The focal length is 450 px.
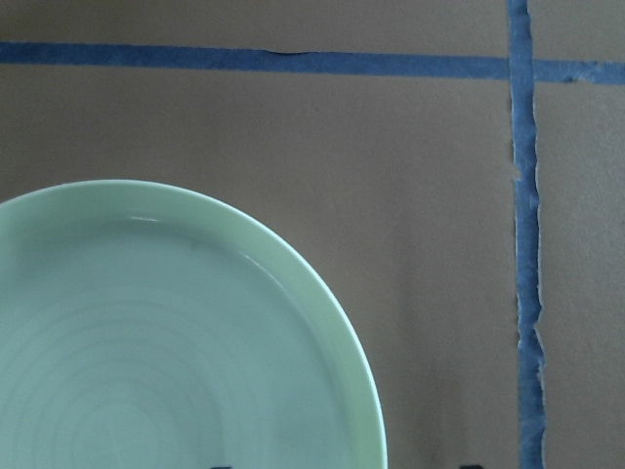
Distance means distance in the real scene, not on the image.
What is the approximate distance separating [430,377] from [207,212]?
100 mm

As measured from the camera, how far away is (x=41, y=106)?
183 mm

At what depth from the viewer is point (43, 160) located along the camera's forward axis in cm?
17.9

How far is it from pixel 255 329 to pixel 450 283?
0.074m

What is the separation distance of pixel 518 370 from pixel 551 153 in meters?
0.085

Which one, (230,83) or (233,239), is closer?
(233,239)

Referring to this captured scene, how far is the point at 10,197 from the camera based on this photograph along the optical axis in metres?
0.177

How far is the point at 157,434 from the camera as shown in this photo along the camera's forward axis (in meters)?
0.158

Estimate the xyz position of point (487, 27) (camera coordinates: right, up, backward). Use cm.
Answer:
(7.2, 8.7, -18.8)

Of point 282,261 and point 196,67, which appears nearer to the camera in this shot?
point 282,261

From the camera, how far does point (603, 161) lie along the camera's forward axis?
7.02 inches

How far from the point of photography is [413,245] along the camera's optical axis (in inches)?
6.82

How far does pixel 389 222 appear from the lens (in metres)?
0.175

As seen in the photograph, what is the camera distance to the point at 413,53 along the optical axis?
186 mm

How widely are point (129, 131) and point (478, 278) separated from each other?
147 millimetres

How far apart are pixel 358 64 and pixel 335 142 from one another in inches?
1.36

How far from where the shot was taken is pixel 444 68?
0.185m

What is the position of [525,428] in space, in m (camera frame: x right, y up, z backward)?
(0.076, -0.068, -0.162)

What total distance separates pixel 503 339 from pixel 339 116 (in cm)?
10.5

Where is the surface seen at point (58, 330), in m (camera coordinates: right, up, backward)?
(-0.091, -0.034, -0.163)

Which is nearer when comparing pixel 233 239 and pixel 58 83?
pixel 233 239
